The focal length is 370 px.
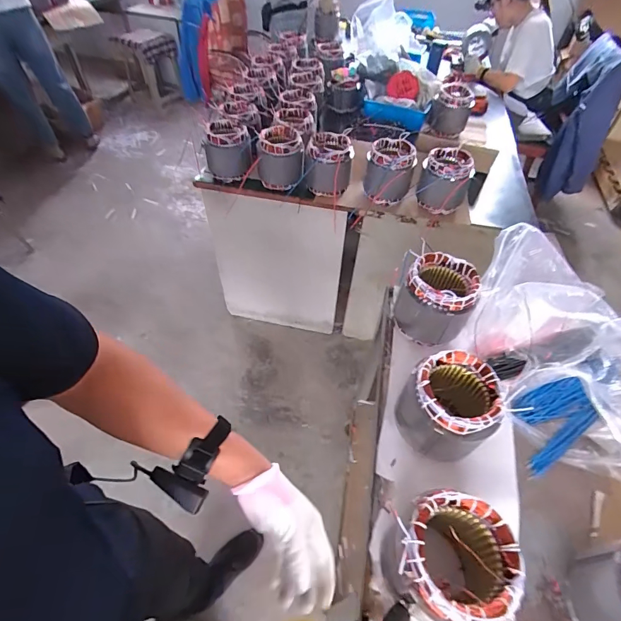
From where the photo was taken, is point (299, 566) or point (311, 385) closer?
point (299, 566)

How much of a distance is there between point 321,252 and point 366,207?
0.33 m

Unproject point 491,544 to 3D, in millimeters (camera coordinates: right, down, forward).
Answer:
(243, 315, 502)

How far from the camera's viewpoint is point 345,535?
1174mm

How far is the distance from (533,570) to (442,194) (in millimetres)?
1019

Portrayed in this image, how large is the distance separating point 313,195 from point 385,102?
0.72m

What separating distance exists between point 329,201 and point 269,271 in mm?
526

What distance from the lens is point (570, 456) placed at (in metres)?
0.71

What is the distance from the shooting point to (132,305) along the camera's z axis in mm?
2301

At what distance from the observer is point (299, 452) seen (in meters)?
1.55

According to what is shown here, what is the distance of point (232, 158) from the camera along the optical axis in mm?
1334

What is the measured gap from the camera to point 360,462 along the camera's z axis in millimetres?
1305

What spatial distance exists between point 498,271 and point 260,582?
134.6 centimetres

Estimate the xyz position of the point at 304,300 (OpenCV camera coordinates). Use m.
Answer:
(-0.029, -0.051, 1.832)

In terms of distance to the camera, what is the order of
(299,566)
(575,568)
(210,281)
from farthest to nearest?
(210,281) > (575,568) > (299,566)

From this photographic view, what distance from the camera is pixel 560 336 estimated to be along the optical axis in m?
0.89

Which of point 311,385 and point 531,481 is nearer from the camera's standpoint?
point 531,481

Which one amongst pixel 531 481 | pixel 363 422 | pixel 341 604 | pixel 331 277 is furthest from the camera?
pixel 331 277

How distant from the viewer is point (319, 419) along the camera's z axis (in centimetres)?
162.0

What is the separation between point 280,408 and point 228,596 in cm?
69.1

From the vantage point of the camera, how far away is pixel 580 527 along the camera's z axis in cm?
64.7

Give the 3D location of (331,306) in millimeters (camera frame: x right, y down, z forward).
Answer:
(99, -20, 1815)

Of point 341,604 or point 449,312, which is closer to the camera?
point 449,312
